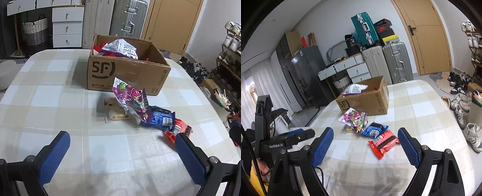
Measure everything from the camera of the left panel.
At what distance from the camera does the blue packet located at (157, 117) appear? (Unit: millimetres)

304 mm

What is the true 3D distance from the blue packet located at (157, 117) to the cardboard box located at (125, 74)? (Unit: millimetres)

148 mm

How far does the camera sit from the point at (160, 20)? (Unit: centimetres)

208.1 cm

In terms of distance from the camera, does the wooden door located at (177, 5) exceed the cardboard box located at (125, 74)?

Yes

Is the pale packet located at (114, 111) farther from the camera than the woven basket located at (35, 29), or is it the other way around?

The woven basket

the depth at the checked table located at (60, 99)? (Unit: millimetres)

347 mm

